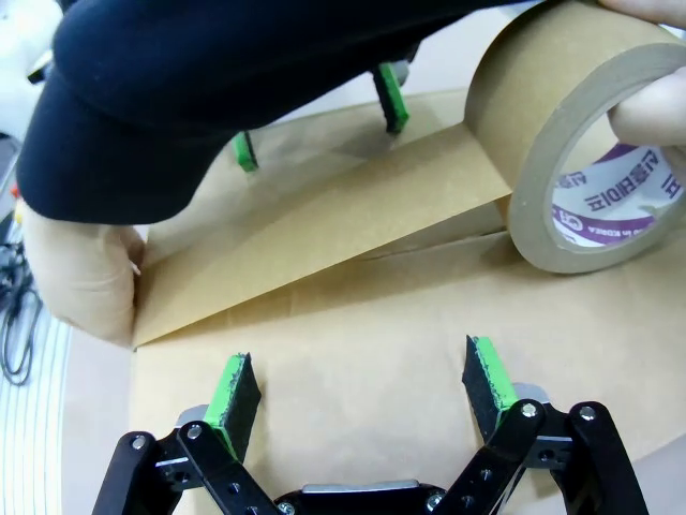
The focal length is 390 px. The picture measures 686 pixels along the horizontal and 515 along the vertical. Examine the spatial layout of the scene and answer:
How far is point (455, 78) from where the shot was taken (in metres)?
0.416

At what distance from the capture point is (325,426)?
0.142 metres

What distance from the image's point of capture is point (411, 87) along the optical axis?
0.416 m

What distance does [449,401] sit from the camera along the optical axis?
0.141 meters

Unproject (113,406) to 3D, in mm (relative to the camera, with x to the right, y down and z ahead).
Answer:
(-195, 119, 275)

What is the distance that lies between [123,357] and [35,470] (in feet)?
1.093

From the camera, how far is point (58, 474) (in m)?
0.368

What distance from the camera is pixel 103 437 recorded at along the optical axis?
261 millimetres

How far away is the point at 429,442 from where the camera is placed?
132 millimetres

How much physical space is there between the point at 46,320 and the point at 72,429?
0.334 meters

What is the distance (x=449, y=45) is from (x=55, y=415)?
751mm

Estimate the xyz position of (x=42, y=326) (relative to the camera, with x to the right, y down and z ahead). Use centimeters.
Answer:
(-48.6, 10.0, 49.1)

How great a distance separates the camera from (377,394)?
147mm

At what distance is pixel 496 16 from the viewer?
49.8 centimetres

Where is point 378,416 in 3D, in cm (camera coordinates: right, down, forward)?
(1.3, 5.8, 14.1)
